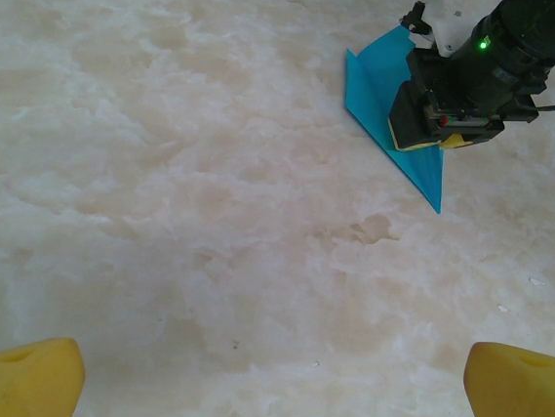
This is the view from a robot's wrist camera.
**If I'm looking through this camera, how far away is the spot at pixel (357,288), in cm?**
30.3 centimetres

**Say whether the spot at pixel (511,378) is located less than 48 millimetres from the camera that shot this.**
No

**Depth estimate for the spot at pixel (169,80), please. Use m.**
0.363 metres

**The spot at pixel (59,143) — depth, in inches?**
11.9 inches

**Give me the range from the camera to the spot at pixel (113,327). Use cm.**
24.6 centimetres

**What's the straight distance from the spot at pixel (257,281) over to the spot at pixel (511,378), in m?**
0.218 metres

